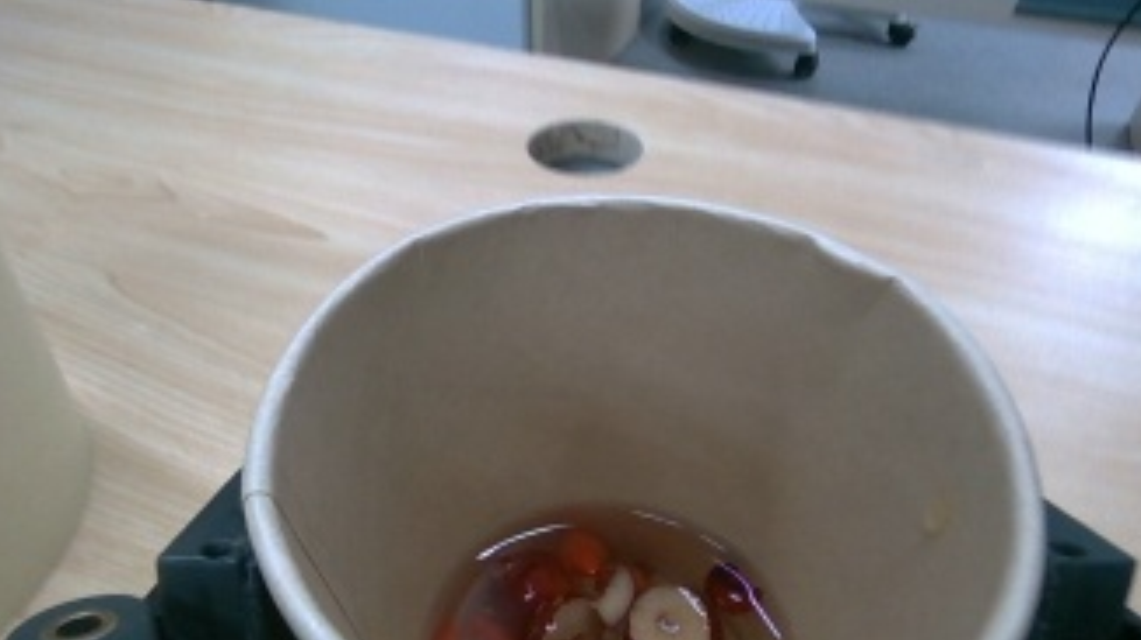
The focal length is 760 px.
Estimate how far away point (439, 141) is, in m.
0.332
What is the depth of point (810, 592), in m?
0.114
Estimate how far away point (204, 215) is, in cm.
29.3
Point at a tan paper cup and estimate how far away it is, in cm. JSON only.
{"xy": [649, 354], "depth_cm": 12.2}
